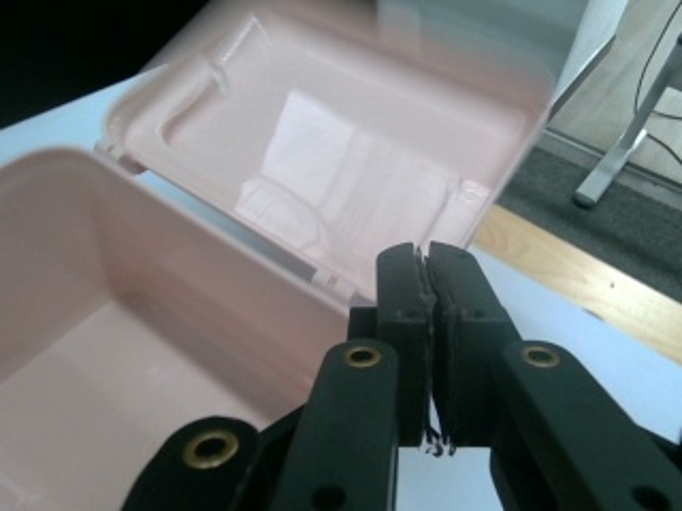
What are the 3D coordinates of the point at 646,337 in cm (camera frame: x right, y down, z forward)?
(24.3, 6.5, 34.6)

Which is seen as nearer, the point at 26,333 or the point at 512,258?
the point at 26,333

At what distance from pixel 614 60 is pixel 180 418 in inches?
87.62

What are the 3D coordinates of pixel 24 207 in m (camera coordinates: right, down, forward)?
(-0.168, -0.026, 0.262)

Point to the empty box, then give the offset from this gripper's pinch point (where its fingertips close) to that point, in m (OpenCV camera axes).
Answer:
[60, 320], offset (-0.200, 0.036, 0.206)

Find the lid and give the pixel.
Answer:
[359,128]

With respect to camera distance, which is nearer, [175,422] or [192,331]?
[175,422]

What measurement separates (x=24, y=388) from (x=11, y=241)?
0.321ft

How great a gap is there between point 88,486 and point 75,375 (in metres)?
0.071

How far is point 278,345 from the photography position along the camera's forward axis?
279mm

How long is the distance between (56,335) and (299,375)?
166 mm

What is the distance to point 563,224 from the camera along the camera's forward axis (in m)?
1.275

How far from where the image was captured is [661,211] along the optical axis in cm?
130.5

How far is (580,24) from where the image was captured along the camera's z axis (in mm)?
1331

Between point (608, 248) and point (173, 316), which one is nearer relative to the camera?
point (173, 316)

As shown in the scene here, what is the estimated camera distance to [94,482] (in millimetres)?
269

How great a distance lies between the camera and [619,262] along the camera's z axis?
1190 mm

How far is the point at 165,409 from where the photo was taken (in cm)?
29.4

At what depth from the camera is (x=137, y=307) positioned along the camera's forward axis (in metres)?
0.340
